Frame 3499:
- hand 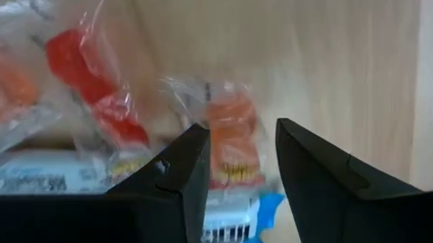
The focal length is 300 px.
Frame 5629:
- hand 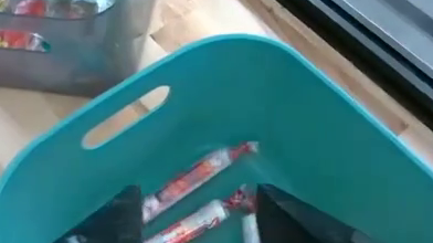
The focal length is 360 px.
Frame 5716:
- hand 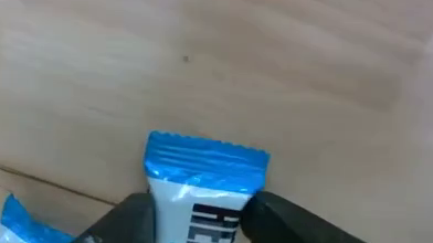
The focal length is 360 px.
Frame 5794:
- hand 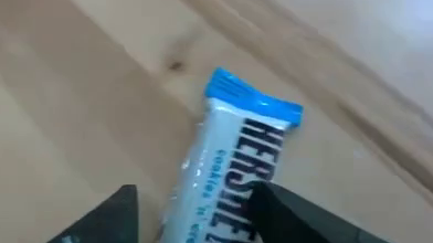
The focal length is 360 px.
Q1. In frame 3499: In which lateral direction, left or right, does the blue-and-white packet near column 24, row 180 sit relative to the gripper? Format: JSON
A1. {"result": "left"}

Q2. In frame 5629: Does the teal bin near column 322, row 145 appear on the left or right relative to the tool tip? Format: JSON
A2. {"result": "right"}

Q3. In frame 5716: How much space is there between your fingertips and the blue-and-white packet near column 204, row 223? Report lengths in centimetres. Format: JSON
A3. {"result_cm": 1.1}

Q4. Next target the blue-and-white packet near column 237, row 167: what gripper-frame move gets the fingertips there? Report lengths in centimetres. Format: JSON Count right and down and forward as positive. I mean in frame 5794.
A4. {"right_cm": 0.9, "down_cm": -0.8, "forward_cm": 0.8}

